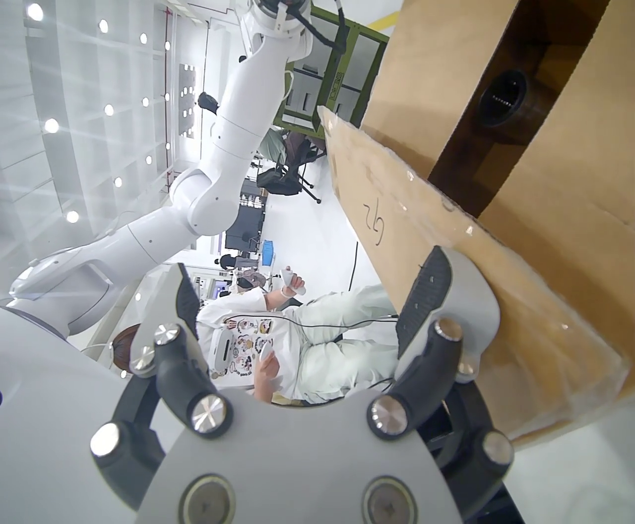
The point at (188,331): less than 40 mm from camera? (yes/no)
Answer: No.
Could you check which is nearer to the camera, the point at (270,105) or the point at (135,11)?
Answer: The point at (270,105).
Find the difference in distance from the camera, the point at (333,102) versus the point at (342,455). Measure in mm.
Answer: 1426 mm.
What's the camera depth reading for the point at (120,217)? Measure in mm.
Answer: 4987 mm.
Measure how far the point at (333,102) and the point at (270,105) are from each other. Measure in mm.
Answer: 1379 mm.
If I'm looking through this camera, how far away is the point at (229,108)? Measure in mm.
Answer: 337 mm.
Say how far the point at (120,217) is from the point at (229,108). Measure in mm.
Answer: 6102 mm.
